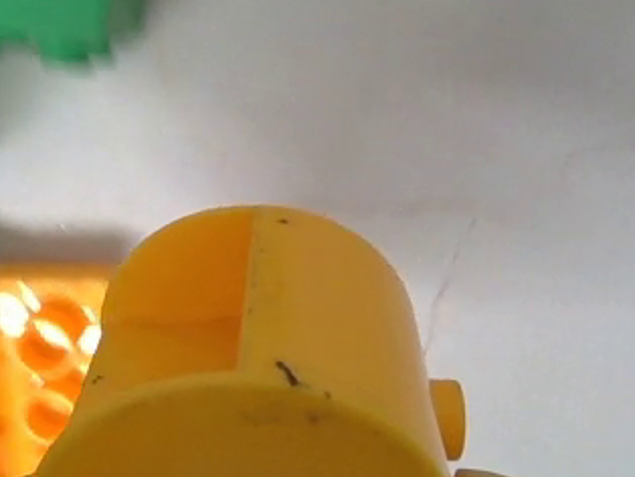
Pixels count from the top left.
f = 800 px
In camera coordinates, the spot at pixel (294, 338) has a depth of 2.7 in.
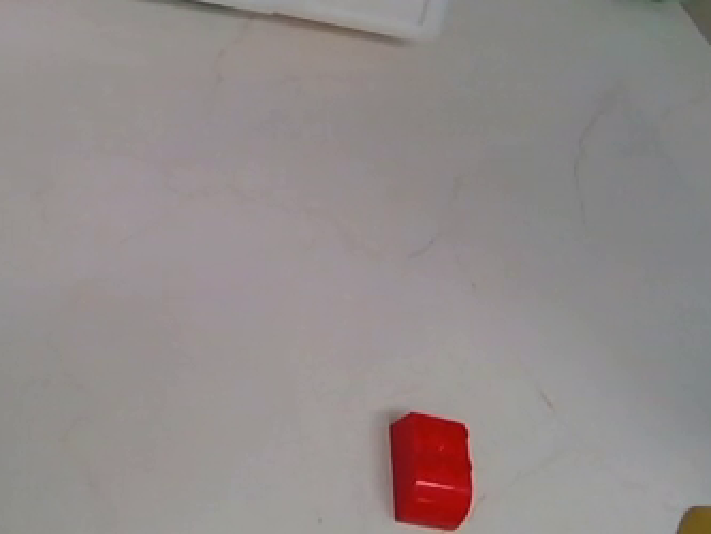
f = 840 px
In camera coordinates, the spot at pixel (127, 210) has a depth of 15.5 in.
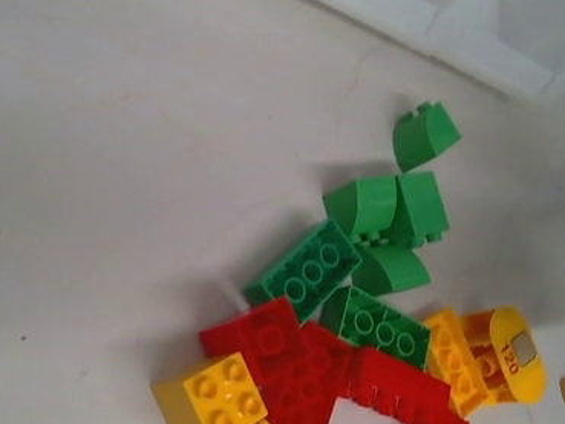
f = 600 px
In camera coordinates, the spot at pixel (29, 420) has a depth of 9.5 in.
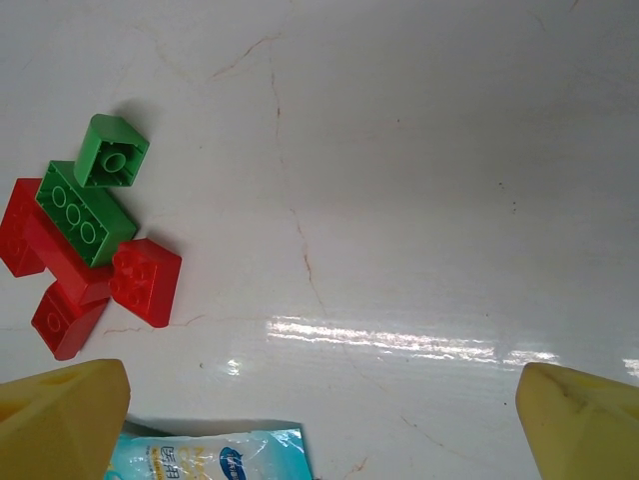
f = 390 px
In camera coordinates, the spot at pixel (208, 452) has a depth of 9.0 in.
